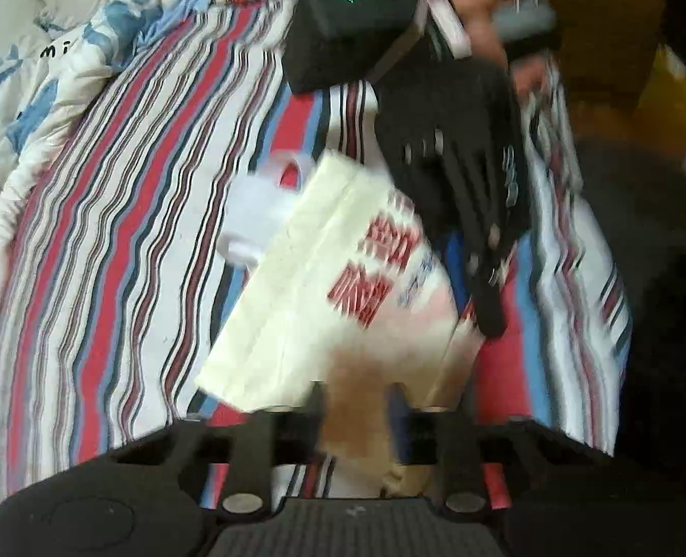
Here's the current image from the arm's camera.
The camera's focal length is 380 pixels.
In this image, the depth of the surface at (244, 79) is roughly 34.7cm.
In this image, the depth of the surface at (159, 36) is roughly 50.4cm.
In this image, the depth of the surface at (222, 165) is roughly 29.5cm.
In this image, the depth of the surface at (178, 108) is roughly 37.8cm.
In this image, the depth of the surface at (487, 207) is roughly 15.7cm.
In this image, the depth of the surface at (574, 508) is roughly 4.7cm.
